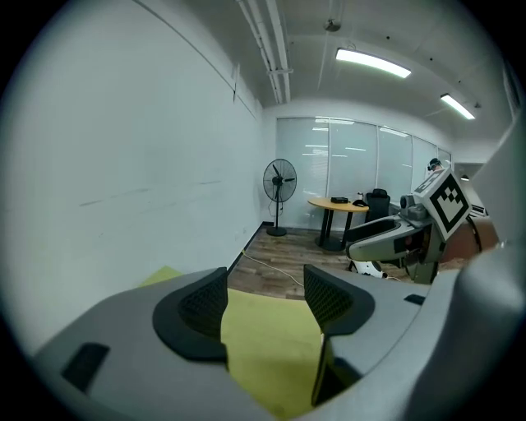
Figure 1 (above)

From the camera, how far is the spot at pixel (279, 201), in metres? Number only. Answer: 2.28
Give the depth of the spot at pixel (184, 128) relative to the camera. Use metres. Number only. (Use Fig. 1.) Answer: 0.62
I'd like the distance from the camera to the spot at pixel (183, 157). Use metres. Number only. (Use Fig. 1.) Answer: 0.67
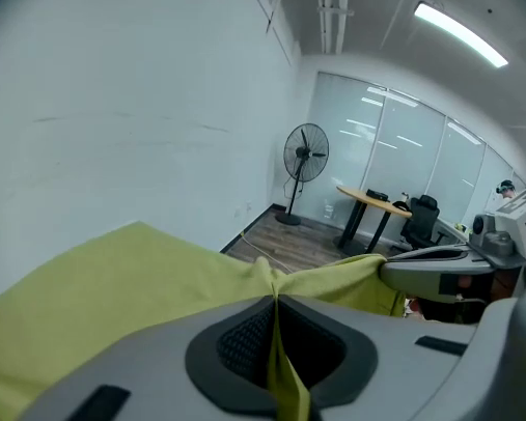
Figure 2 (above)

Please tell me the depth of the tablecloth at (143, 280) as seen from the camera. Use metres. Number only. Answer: 0.23
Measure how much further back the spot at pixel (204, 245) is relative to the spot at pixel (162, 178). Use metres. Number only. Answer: 0.46
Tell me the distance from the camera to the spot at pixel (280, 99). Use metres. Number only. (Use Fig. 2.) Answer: 1.66
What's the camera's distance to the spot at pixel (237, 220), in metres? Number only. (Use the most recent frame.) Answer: 1.54
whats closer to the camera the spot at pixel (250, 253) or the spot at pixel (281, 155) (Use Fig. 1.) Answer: spot at pixel (250, 253)
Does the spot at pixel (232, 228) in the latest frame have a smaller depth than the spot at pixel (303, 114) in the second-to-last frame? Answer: Yes.
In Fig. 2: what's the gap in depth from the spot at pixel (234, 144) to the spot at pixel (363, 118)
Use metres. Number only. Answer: 0.74
